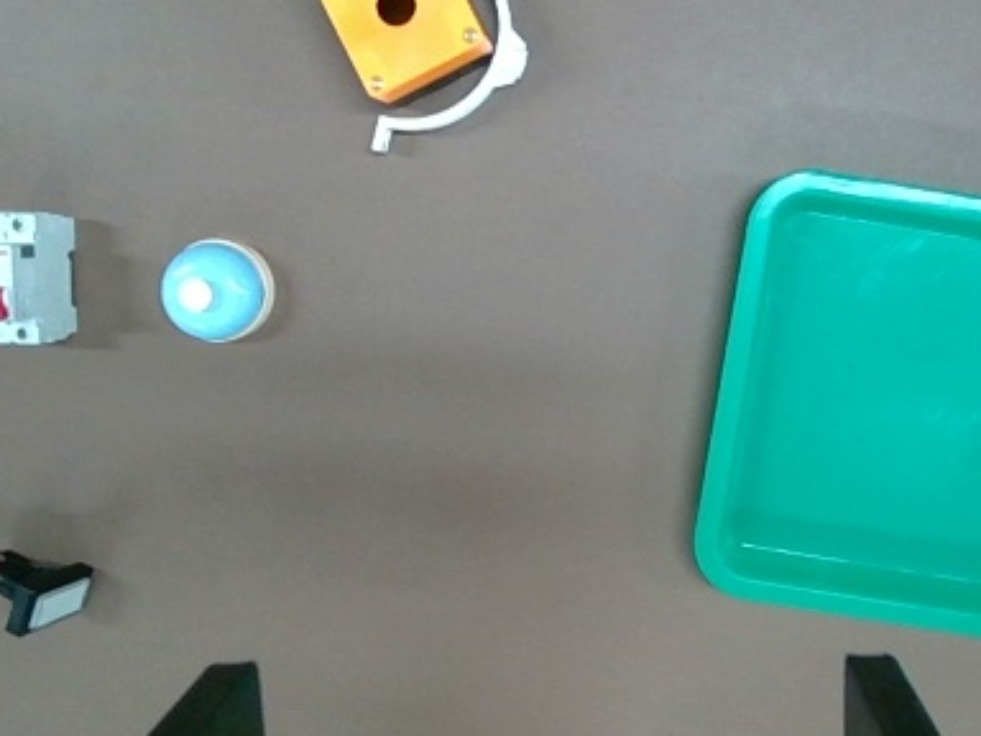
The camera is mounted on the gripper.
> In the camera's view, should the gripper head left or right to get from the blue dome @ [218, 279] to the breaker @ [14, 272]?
left
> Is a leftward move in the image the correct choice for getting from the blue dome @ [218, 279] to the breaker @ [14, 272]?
yes
